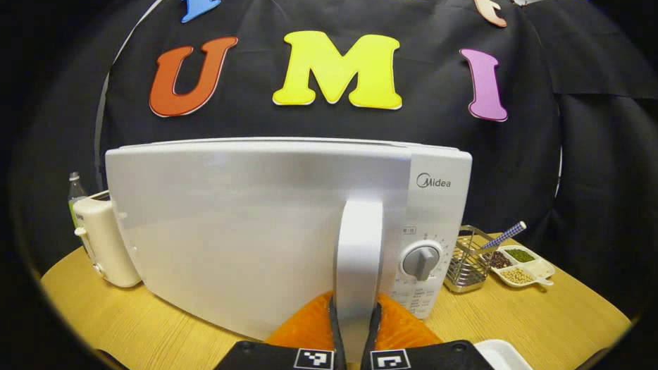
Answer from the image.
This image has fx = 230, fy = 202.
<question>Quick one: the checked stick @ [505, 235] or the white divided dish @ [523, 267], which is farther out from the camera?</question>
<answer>The white divided dish, it's more distant.</answer>
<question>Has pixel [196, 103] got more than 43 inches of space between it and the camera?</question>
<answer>No</answer>
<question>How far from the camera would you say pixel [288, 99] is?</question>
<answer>I'd say 53.8 centimetres.</answer>
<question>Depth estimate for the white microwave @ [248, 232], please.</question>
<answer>Around 14.5 centimetres.</answer>
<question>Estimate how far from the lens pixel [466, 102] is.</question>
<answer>Pixel [466, 102] sits about 51.8 centimetres away.</answer>
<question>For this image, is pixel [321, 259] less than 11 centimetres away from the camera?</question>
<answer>No</answer>
